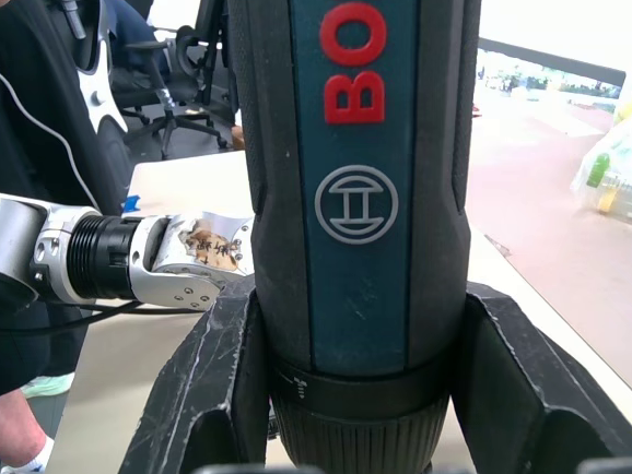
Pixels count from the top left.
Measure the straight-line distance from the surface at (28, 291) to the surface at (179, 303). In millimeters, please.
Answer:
98 mm
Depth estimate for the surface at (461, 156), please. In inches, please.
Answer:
2.5 in
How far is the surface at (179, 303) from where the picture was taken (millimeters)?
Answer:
287 mm
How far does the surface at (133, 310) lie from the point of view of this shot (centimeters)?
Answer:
35.2 cm
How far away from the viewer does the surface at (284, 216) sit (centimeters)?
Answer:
6.4 cm
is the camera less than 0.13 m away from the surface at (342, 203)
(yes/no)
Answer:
yes
